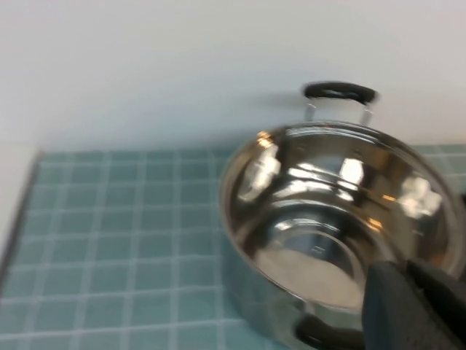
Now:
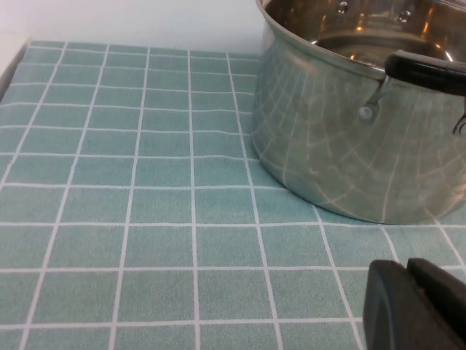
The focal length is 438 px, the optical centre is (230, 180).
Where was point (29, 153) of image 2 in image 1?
[42, 296]
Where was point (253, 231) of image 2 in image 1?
out of view
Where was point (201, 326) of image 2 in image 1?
out of view
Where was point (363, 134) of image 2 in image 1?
[291, 322]
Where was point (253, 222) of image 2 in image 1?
out of view
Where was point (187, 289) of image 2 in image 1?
out of view
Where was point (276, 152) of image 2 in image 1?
[235, 300]
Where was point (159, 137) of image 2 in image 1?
[145, 268]
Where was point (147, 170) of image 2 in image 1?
[135, 309]
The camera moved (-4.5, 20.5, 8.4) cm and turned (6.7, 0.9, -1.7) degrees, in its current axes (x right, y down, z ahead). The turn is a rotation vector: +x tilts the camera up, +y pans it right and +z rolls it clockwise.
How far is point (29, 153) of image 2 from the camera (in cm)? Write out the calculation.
Match in image 1: (42, 296)
Lens distortion: small
With the camera's turn undone = (42, 296) rotated by (-6.7, -0.9, 1.7) degrees = (22, 348)
Disparity in y = 348 - 153 = 195 px
Pixels from centre = 348 - 180 = 168 px
Depth = (focal length · move down - pixels from centre · move ahead) / disparity = (438 · 20.5 - 168 · 8.4) / 195 = (8979 - 1411.2) / 195 = 7567.8 / 195 = 38.8 cm
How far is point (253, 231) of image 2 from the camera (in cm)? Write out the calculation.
Match in image 1: out of view, so can't triangulate
Depth by eye ≈ 33.9 cm
